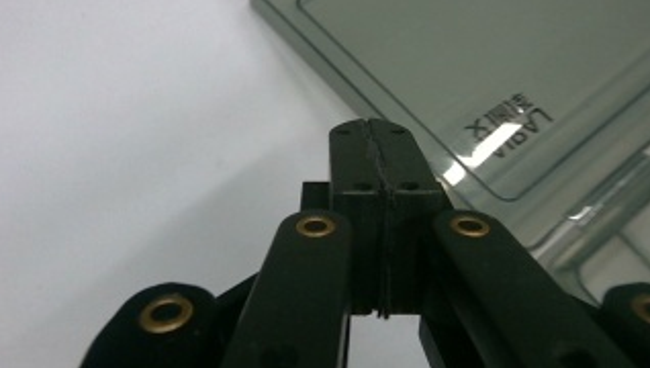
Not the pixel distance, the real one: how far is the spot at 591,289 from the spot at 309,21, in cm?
Somewhere around 13.5 centimetres.

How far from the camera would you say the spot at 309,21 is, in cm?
17.0 centimetres from the camera.

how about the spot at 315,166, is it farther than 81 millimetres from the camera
yes

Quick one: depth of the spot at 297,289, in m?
Looks like 0.064 metres.

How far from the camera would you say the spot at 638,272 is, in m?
That's 0.144 metres.

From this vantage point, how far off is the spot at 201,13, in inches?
Roughly 6.6 inches from the viewpoint.

